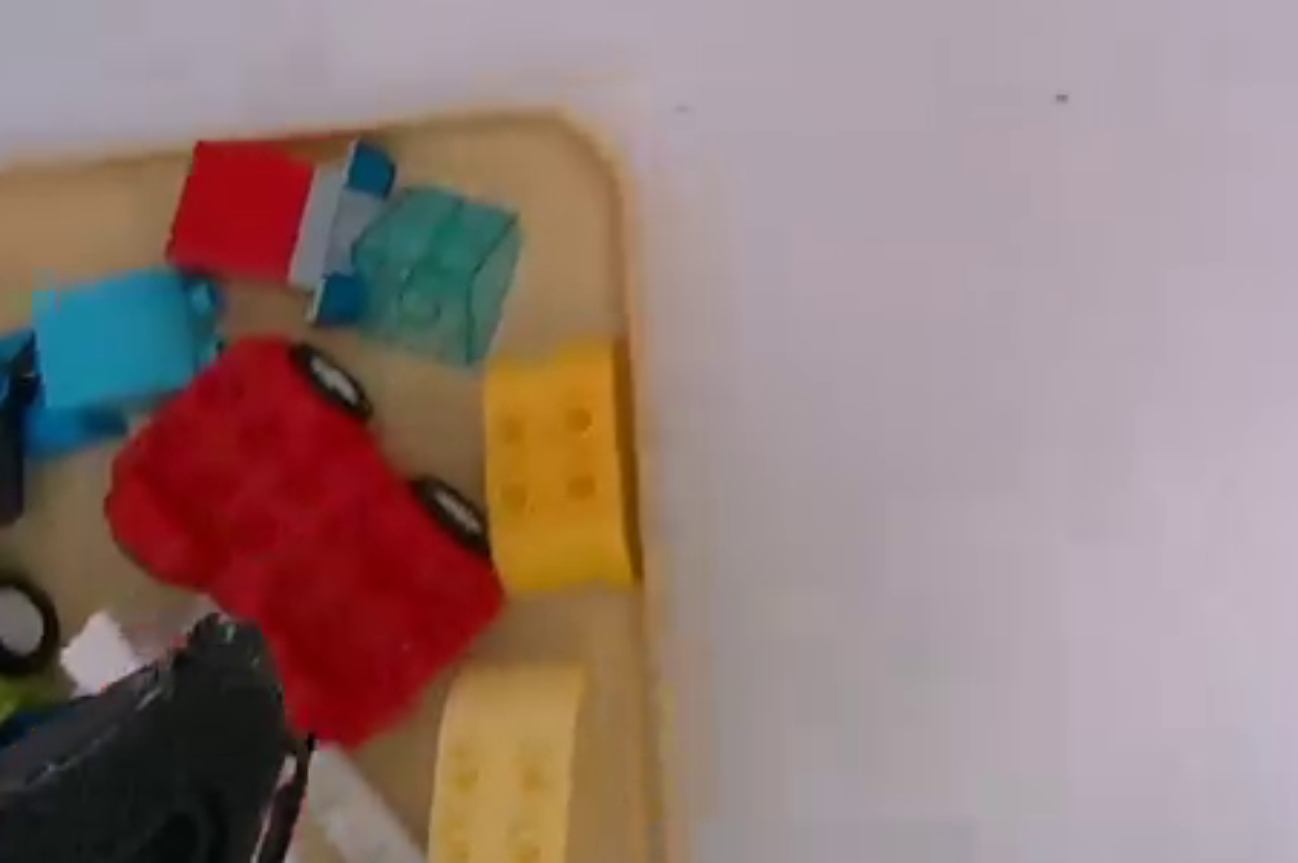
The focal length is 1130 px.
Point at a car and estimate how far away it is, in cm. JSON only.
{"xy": [257, 496], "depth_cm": 27.0}
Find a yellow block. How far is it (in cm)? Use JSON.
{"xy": [507, 726], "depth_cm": 26.4}
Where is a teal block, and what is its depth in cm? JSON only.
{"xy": [436, 260], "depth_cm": 29.7}
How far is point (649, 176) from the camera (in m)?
0.312
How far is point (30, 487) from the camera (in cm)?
29.7
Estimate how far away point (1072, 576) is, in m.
0.286
